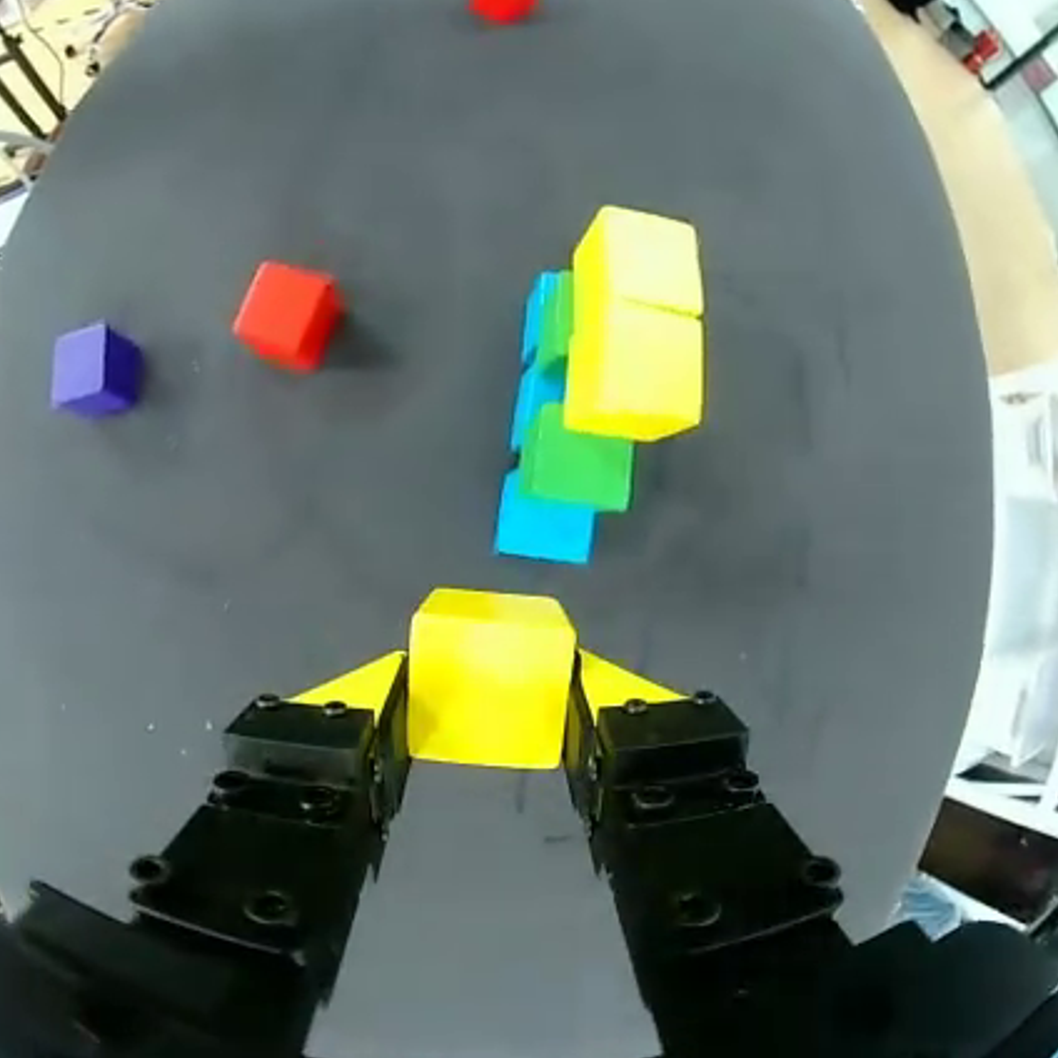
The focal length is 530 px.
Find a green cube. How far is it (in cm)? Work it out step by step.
Location: (585, 470)
Edges: (525, 446), (633, 467)
Apparent size = √((633 - 525)² + (467 - 446)²) = 110 px
Real size ≈ 3.3 cm
Distance from the camera = focal length × real size / apparent size = 530 × 3.3 / 110 = 15.9 cm
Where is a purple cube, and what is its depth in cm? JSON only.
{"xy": [98, 365], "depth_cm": 16.2}
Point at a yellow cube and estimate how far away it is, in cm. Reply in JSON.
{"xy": [485, 652], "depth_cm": 9.7}
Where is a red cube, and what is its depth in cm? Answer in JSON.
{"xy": [293, 308], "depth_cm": 17.7}
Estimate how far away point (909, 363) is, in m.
0.251
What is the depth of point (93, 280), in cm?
19.3
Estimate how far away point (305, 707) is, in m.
0.078
